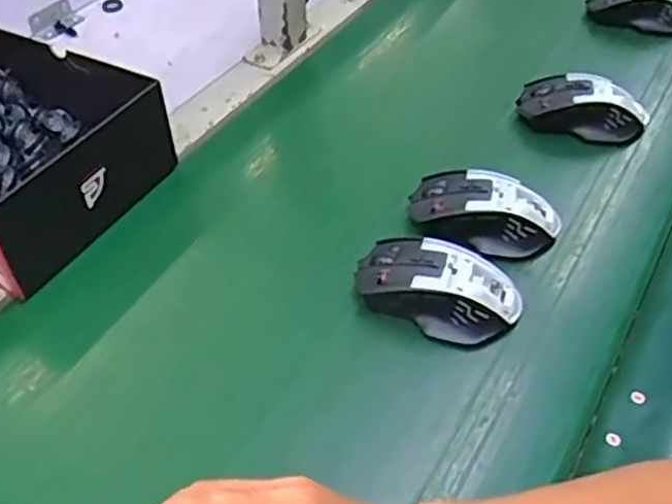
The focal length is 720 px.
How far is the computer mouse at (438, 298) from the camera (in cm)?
51.6
